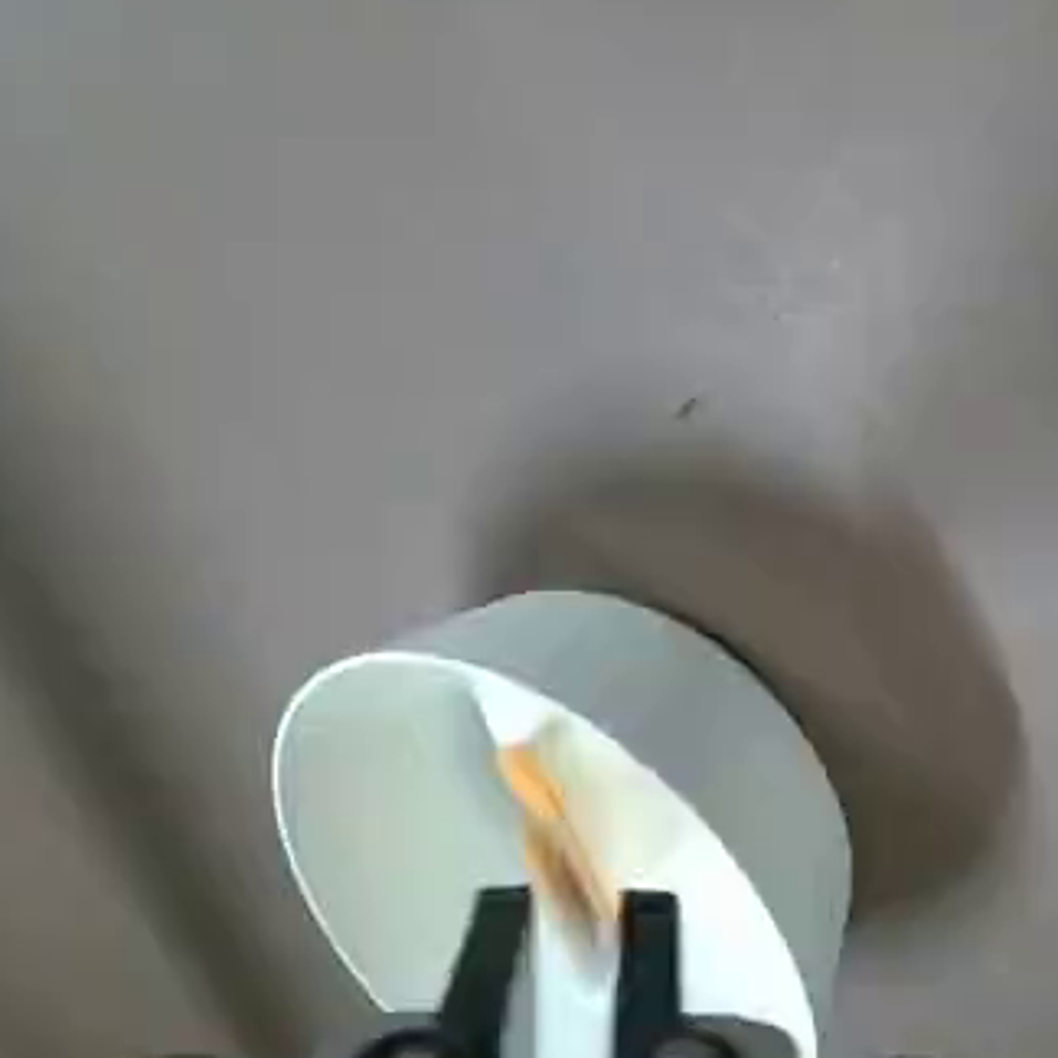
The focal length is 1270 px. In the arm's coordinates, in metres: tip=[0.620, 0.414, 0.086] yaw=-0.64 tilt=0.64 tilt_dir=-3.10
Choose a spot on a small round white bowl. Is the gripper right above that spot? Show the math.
Small round white bowl: at (723, 733)
Spot straight below the gripper: (841, 621)
Gap right in the picture ≈ -0.010 m
Gap up in the picture ≈ -0.012 m
Picture right, in the arm's axes = (cos(yaw), sin(yaw)) = (cos(-0.64), sin(-0.64)) = (0.802, -0.597)
Picture up, in the arm's axes = (-sin(yaw), cos(yaw)) = (0.597, 0.802)
Move = gap right × picture right + gap up × picture up = -0.010 × (0.802, -0.597) + (-0.012) × (0.597, 0.802) = (-0.015, -0.004) m
Goal = tip + move = (0.620, 0.414) + (-0.015, -0.004) = (0.605, 0.410) m
Length of the move = √((-0.015)² + (-0.004)²) = 0.016 m
Lined up (within 0.02 m)? 0.016 < 0.02, so yes
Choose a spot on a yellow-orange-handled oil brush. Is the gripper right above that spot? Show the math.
Yellow-orange-handled oil brush: at (550, 824)
Spot straight below the gripper: (841, 621)
Gap right in the picture ≈ -0.052 m
Gap up in the picture ≈ -0.056 m
Picture right, in the arm's axes = (cos(yaw), sin(yaw)) = (cos(-0.64), sin(-0.64)) = (0.802, -0.597)
Picture up, in the arm's axes = (-sin(yaw), cos(yaw)) = (0.597, 0.802)
Move = gap right × picture right + gap up × picture up = -0.052 × (0.802, -0.597) + (-0.056) × (0.597, 0.802) = (-0.075, -0.014) m
Goal = tip + move = (0.620, 0.414) + (-0.075, -0.014) = (0.545, 0.400) m
Length of the move = √((-0.075)² + (-0.014)²) = 0.076 m
Lined up (within 0.02 m)? 0.076 ≥ 0.02, so no
